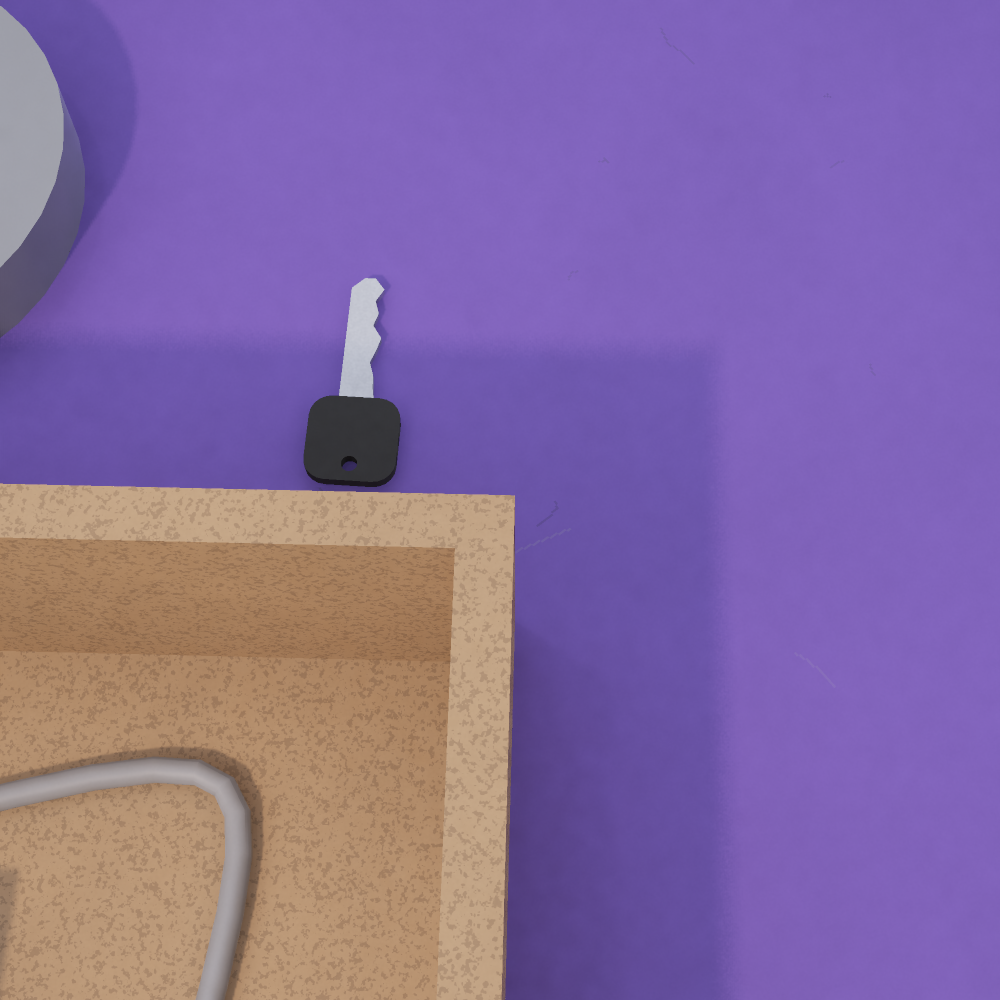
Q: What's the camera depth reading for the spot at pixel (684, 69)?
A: 48.0 centimeters.
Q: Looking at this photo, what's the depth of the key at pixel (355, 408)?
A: 43.7 centimeters.
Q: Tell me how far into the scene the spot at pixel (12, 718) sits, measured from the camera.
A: 40.7 centimeters.
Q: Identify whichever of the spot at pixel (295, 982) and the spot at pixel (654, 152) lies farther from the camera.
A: The spot at pixel (654, 152).
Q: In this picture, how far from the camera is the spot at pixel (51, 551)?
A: 35.3 centimeters.
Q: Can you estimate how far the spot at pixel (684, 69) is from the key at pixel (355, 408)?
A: 13.3 centimeters.
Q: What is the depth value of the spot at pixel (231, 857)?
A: 38.9 centimeters.
